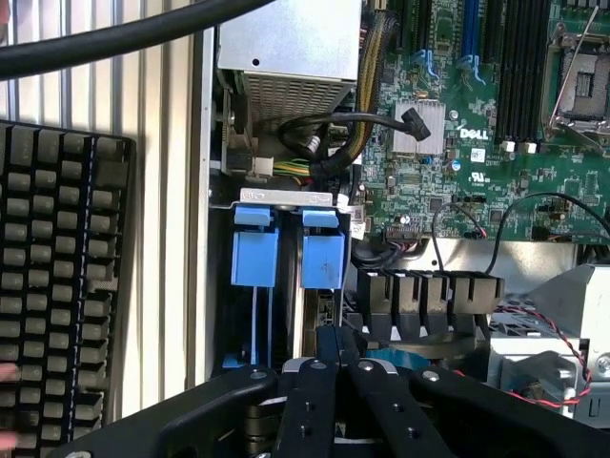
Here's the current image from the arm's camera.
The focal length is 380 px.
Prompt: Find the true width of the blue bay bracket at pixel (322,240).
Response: 21mm

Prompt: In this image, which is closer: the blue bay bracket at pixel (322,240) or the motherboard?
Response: The blue bay bracket

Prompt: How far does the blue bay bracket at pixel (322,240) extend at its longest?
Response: 39mm

